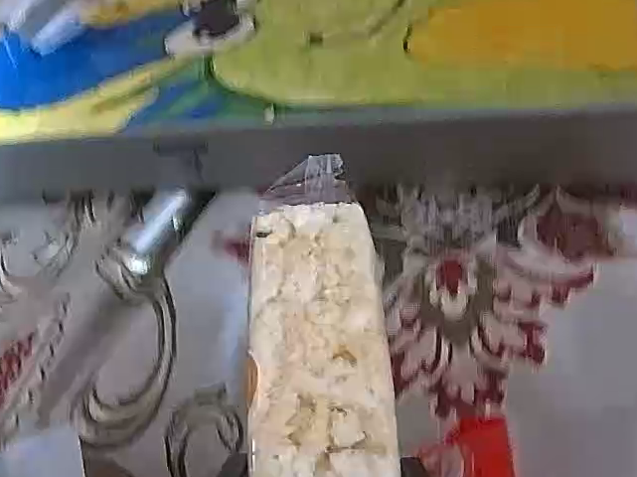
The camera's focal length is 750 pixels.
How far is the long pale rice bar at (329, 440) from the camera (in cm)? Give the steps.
Actual span ≈ 2.5 cm
Edges: (250, 447), (397, 435)
Span in the image = √((397 - 250)² + (447 - 435)²) = 147 px
Distance = focal length · actual span / span in the image = 750 · 2.5 / 147 = 12.8 cm
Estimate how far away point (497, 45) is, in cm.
32.1
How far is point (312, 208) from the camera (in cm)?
16.2
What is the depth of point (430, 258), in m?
0.241
